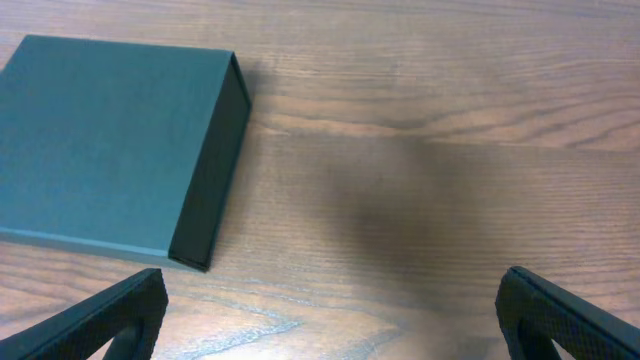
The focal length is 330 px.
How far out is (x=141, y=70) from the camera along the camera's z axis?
0.902 ft

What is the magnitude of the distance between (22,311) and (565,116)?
0.551 metres

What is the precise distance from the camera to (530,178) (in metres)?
0.314

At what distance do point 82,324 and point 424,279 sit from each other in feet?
0.866

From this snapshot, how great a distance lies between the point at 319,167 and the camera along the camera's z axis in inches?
12.79

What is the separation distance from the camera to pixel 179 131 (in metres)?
0.249

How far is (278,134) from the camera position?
0.342 metres

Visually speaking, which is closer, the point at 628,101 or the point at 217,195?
the point at 217,195

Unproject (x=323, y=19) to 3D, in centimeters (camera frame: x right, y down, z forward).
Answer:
(0.8, -20.1, 40.9)

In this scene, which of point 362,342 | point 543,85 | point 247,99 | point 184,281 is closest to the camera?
point 362,342

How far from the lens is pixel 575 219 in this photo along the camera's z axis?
0.295 metres

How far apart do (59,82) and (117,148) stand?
93mm

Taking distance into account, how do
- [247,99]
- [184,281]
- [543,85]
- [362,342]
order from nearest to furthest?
[362,342] → [184,281] → [247,99] → [543,85]

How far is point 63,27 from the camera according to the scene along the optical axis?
418 millimetres

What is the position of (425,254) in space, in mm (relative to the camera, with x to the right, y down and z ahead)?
(96, 67, 287)

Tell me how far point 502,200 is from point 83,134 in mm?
366

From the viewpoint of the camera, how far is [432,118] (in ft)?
1.129

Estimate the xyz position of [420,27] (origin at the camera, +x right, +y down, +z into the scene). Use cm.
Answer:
(12.8, -18.6, 39.8)

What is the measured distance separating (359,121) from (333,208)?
0.101 meters

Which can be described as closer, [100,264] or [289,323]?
[289,323]

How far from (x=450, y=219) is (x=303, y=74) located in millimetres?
223

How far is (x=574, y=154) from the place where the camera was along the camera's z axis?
32.2cm

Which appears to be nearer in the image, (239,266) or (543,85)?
(239,266)
